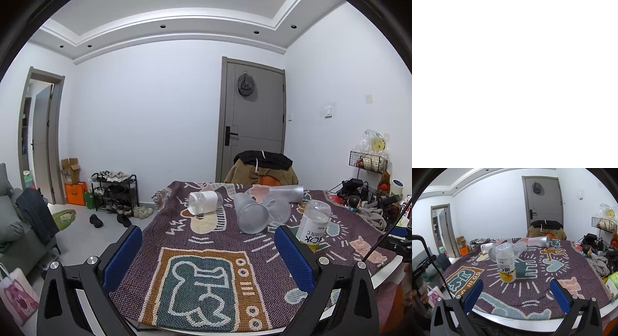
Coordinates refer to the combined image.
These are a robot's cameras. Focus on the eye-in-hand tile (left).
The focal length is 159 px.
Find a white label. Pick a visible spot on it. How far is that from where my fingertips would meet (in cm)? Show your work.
Where the fingertips would meet: at (206, 221), depth ≈ 13.1 cm
White label: at (206, 204), depth ≈ 47.1 cm
Ahead = object depth − fingertip depth = 47.1 − 13.1 = 34.0 cm
Right of the fingertips ≈ 0.0 cm
Down from the fingertips ≈ 3.8 cm
Total distance = √(ahead² + right² + down²) = √(34.0² + 0.0² + 3.8²) = 34.2 cm
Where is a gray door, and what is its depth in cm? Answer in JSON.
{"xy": [254, 117], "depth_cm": 175.8}
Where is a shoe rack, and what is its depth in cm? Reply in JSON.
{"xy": [115, 190], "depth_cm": 173.9}
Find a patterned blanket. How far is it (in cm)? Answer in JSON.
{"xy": [203, 281], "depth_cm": 22.9}
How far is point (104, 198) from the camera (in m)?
1.775
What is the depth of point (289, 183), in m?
1.142
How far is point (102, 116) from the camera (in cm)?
165.8
